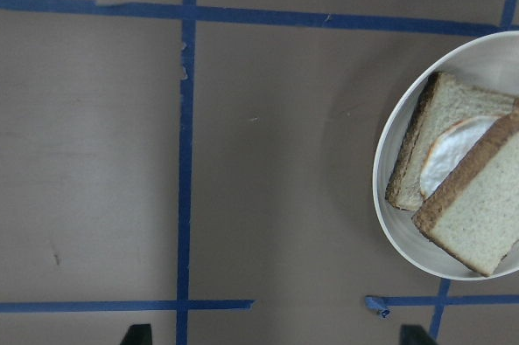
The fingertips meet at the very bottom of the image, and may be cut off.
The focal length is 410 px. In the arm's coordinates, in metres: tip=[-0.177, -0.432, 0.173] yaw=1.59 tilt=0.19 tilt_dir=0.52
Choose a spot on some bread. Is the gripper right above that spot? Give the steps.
Bread: pixel (447, 100)
Spot straight below the gripper: (237, 199)
Error right in the image ≈ 0.157 m
Error up in the image ≈ 0.077 m
Image right, in the arm's axes = (cos(yaw), sin(yaw)) = (cos(1.59), sin(1.59)) = (-0.019, 1.000)
Image up, in the arm's axes = (-sin(yaw), cos(yaw)) = (-1.000, -0.019)
Move = error right × image right + error up × image up = 0.157 × (-0.019, 1.000) + 0.077 × (-1.000, -0.019) = (-0.080, 0.156) m
Goal = tip + move = (-0.177, -0.432) + (-0.080, 0.156) = (-0.257, -0.276) m
Length of the move = √((-0.080)² + 0.156²) = 0.175 m
Lined up (within 0.02 m)? 0.175 ≥ 0.02, so no
